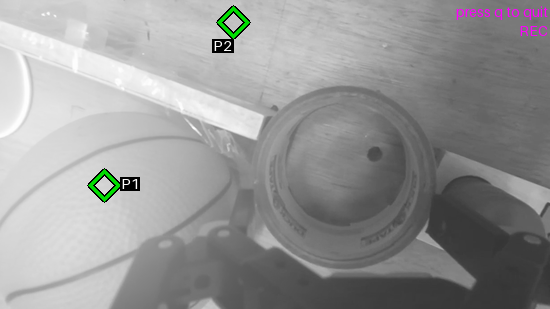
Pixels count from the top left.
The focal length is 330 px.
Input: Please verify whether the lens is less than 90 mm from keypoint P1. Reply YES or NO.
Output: NO
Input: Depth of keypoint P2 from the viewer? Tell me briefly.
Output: Roughly 211 mm from the viewpoint.
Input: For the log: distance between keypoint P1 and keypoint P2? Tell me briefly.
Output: Around 132 mm, point to point.
